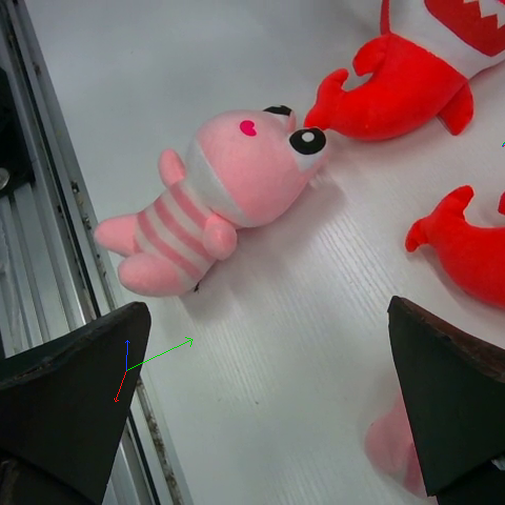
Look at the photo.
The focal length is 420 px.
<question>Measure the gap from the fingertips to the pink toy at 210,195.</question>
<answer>184 millimetres</answer>
